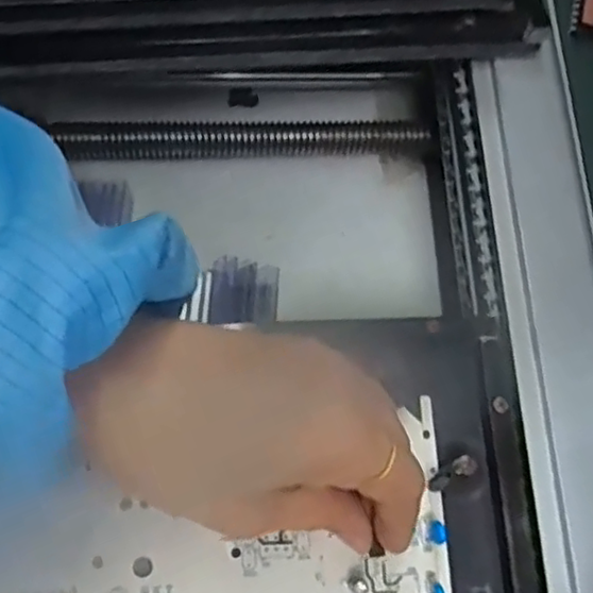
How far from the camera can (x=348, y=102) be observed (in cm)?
47.7

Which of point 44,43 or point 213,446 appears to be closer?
point 213,446

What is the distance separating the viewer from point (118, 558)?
0.27m

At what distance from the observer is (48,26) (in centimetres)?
30.7

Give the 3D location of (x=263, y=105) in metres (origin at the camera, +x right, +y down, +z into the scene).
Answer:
(-0.024, -0.133, 0.476)

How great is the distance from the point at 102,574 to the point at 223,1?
0.25 m

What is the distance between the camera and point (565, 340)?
0.992 feet

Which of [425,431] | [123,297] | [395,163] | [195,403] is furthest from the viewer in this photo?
[395,163]

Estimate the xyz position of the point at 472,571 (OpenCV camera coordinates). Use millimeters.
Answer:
(72, 112, 275)

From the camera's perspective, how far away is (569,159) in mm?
341

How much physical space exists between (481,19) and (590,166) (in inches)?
3.55

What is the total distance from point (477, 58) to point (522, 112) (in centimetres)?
3.5

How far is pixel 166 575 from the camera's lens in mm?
268

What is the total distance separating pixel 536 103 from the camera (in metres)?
0.35

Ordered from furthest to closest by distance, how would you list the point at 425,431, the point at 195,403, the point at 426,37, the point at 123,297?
the point at 426,37 > the point at 425,431 > the point at 195,403 > the point at 123,297

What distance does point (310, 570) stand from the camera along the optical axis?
27.2cm

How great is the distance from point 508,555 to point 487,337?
3.57 inches

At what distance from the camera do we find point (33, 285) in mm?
168

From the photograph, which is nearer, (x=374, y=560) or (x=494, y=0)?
(x=374, y=560)

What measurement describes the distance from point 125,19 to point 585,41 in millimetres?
233

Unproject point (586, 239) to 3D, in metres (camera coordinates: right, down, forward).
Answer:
(0.138, -0.027, 0.325)

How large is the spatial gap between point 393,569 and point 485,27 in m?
0.26
